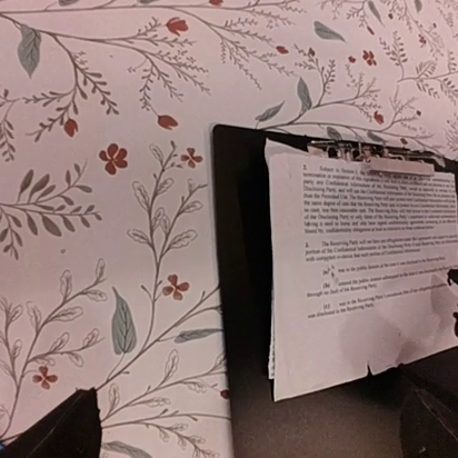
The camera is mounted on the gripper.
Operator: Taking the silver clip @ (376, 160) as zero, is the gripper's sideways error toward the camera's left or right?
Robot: Left.
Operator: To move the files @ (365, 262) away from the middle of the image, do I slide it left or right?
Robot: Right.
